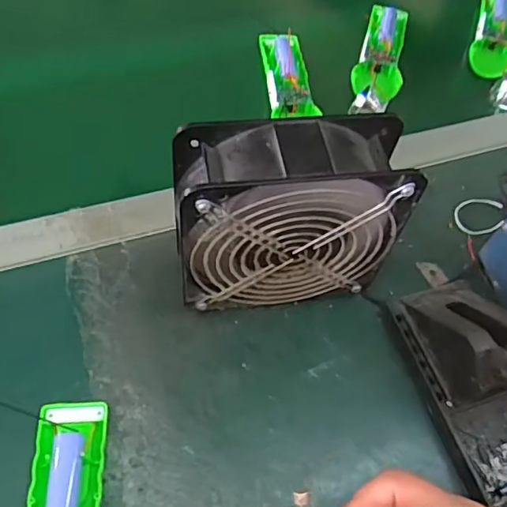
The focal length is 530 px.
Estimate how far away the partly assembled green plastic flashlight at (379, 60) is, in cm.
59.0
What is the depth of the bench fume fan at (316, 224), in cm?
37.2
